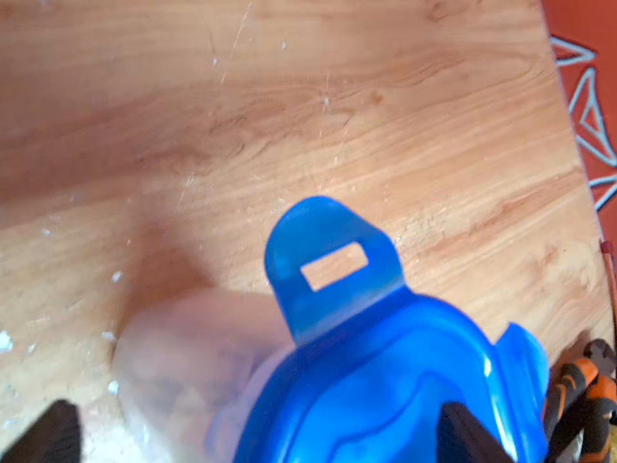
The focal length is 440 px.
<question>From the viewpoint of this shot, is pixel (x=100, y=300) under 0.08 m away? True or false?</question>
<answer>False.</answer>
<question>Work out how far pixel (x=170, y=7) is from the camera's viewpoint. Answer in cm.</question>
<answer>22.0 cm.</answer>
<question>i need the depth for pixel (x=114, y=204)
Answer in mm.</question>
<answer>201 mm.</answer>
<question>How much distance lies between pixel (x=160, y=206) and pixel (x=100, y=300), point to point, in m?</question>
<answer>0.050 m.</answer>
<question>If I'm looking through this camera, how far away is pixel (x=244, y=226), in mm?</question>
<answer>242 mm.</answer>
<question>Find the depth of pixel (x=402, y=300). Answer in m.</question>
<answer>0.114 m.</answer>
